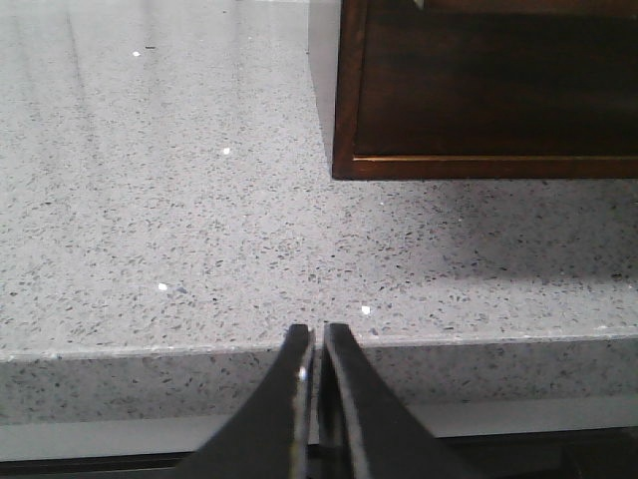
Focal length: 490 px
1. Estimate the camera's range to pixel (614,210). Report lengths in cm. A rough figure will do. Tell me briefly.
In camera coordinates, pixel (614,210) has a depth of 27cm.
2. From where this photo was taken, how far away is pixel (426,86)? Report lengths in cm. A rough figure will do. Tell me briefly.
The distance between the lens and pixel (426,86) is 26cm.
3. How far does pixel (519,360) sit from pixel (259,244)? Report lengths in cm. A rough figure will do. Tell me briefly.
Pixel (519,360) lies at a distance from pixel (259,244) of about 12cm.
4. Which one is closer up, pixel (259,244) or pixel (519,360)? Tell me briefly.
In the depth comparison of pixel (259,244) and pixel (519,360), the closer one is pixel (519,360).
